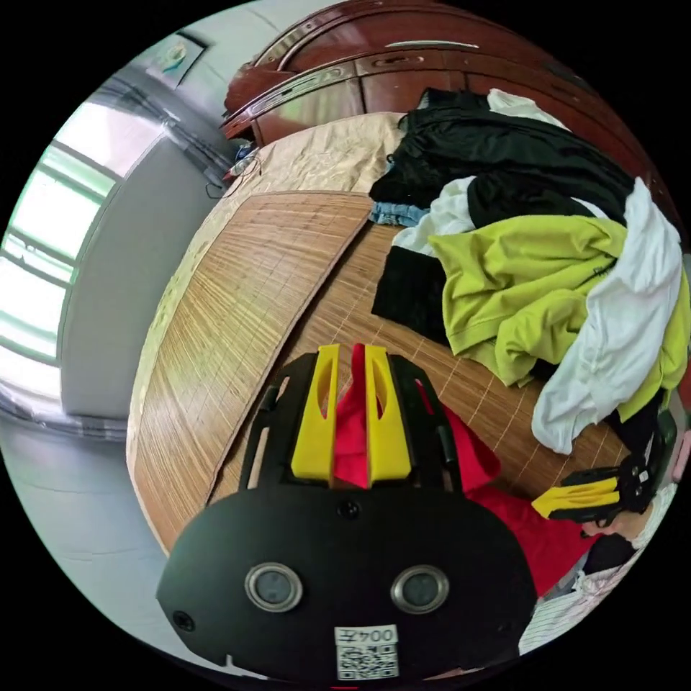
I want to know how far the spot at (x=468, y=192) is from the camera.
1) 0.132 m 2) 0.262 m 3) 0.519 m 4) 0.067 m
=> 2
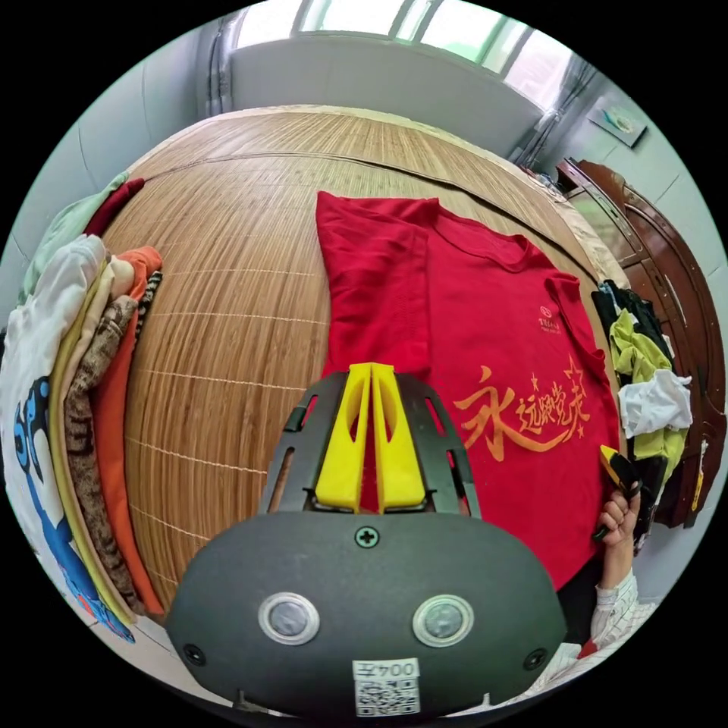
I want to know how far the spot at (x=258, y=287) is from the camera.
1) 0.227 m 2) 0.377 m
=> 1
